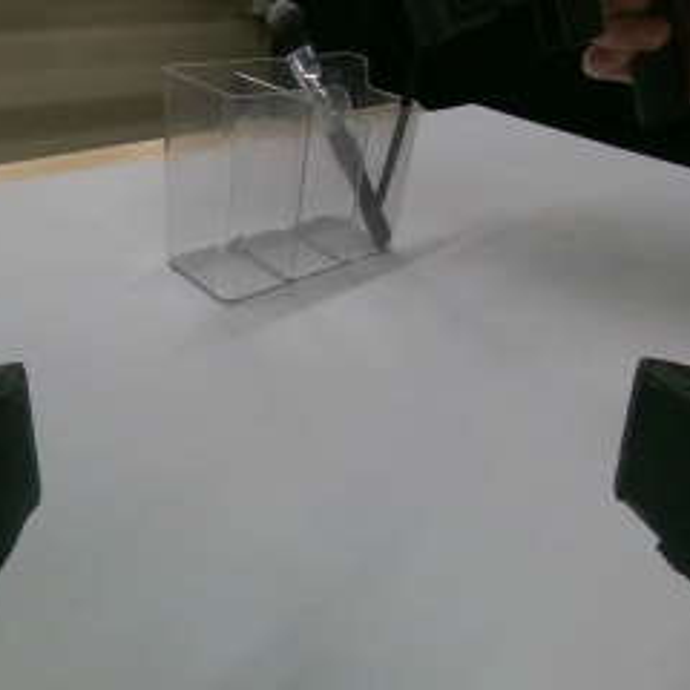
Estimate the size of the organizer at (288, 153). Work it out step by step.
Actual size ≈ 11.2 cm
Edge pixels: (289, 65), (296, 278)
Size in the image = √((296 - 289)² + (278 - 65)²) = 213 px
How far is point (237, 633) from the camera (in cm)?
17.0
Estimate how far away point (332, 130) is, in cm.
29.2
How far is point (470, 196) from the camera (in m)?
0.462
